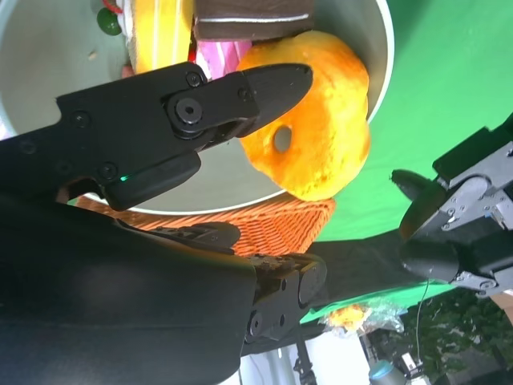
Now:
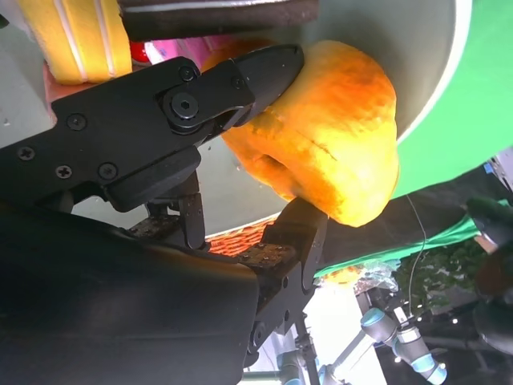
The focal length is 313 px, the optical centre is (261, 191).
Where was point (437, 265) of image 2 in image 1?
[449, 325]
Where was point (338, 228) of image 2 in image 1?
[342, 263]
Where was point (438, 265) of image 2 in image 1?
[450, 324]
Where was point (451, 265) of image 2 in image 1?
[465, 325]
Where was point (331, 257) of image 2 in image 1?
[336, 292]
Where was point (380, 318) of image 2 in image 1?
[389, 371]
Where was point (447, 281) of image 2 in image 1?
[462, 342]
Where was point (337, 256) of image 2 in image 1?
[341, 292]
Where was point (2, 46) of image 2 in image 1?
[114, 62]
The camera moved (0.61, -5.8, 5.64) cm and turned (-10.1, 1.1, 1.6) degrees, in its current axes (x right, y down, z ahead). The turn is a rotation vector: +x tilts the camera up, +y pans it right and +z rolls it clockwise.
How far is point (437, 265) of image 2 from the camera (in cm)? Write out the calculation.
In image 1: (449, 325)
Lens distortion: small
Without the rotation = (449, 325) rotated by (10.1, -1.1, -1.6) degrees = (434, 258)
Disparity in y = 258 − 265 = -7 px, too small to triangulate
Depth by eye ≈ 324.1 cm
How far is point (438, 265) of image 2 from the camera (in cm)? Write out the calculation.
In image 1: (450, 324)
Lens distortion: small
Without the rotation = (450, 324) rotated by (10.1, -1.1, -1.6) degrees = (435, 257)
Disparity in y = 257 − 265 = -8 px, too small to triangulate
Depth by eye ≈ 324.7 cm
